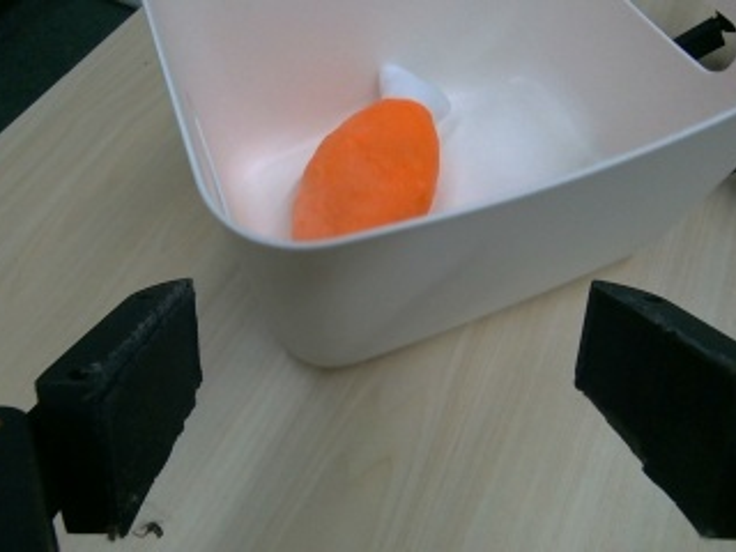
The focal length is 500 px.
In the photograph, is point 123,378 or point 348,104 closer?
point 123,378

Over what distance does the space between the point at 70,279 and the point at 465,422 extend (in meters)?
0.255

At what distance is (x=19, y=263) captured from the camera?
31.2 centimetres

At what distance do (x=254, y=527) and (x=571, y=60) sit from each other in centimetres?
33.5

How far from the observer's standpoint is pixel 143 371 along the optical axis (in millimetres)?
74

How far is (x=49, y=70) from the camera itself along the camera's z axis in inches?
51.04

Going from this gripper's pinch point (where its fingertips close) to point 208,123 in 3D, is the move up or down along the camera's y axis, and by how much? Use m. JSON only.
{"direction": "up", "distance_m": 0.096}

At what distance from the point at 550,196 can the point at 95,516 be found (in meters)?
0.146

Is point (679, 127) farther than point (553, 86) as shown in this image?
No

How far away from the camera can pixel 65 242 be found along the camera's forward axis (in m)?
0.319

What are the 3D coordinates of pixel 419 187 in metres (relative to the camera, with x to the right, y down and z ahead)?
(0.028, -0.049, 0.276)

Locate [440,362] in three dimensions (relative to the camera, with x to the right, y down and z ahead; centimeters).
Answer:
(4.0, 4.8, 28.1)

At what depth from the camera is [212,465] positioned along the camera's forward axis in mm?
256

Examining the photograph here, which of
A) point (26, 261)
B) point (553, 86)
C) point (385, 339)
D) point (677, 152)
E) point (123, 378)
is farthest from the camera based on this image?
point (553, 86)

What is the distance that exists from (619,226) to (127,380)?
0.700 ft

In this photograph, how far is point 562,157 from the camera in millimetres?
337

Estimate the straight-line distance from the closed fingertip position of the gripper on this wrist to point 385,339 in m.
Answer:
0.124

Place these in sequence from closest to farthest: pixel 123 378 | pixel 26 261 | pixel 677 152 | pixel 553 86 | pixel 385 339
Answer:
pixel 123 378
pixel 677 152
pixel 385 339
pixel 26 261
pixel 553 86

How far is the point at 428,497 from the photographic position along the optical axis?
249 mm

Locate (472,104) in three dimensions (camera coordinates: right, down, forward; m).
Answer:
(0.074, -0.122, 0.358)

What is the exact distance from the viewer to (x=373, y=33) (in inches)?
11.96

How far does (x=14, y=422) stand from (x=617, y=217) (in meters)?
0.214

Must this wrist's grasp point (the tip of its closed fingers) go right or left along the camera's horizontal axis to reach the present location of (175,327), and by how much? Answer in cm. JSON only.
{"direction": "left", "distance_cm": 3.8}

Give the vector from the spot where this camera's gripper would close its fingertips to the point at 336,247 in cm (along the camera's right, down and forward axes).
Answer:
(-1.3, -1.6, 3.0)

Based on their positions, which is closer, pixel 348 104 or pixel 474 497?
pixel 474 497

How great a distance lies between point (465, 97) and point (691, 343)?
0.314m

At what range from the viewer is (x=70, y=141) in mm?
358
